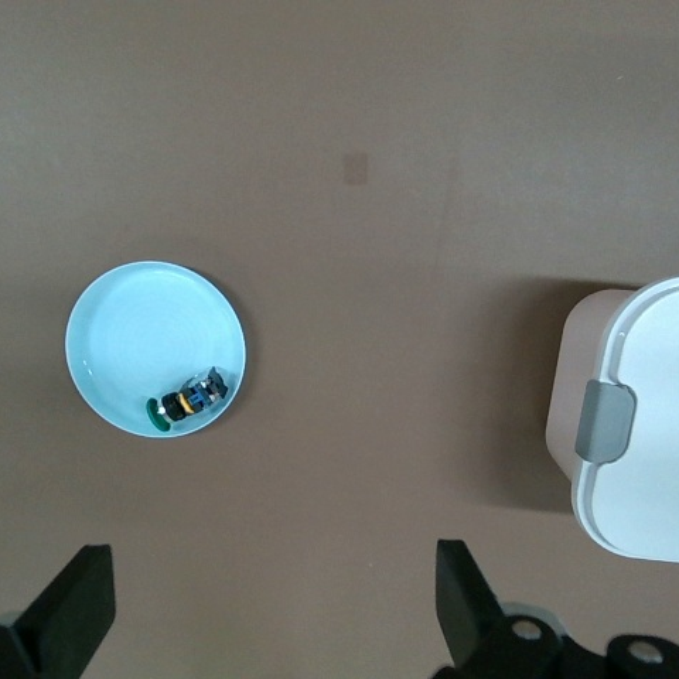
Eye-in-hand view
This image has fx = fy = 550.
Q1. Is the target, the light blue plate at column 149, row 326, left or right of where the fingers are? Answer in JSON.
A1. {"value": "left"}

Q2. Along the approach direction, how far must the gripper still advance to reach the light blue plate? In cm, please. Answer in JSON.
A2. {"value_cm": 41.1}

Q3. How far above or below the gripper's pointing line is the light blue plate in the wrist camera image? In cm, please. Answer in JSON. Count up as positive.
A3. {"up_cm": 4.7}

